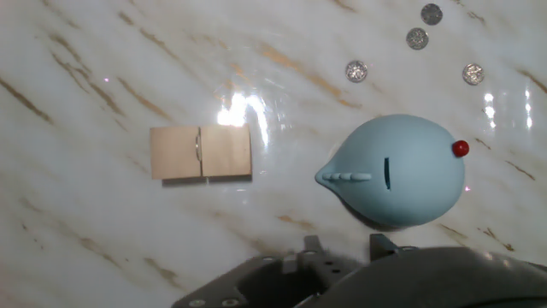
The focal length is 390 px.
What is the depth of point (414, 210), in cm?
33.1
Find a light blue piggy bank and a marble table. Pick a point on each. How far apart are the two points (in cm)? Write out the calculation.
Light blue piggy bank: at (410, 185), depth ≈ 32.2 cm
Marble table: at (102, 248), depth ≈ 40.9 cm
Offset in the image plane ≈ 30.5 cm
Depth offset = 40.9 - 32.2 = 8.7 cm
Distance = √(offset in the image plane² + depth offset²) = √(30.5² + 8.7²) = 31.7 cm
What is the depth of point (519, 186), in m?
0.439
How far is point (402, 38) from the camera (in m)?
0.441
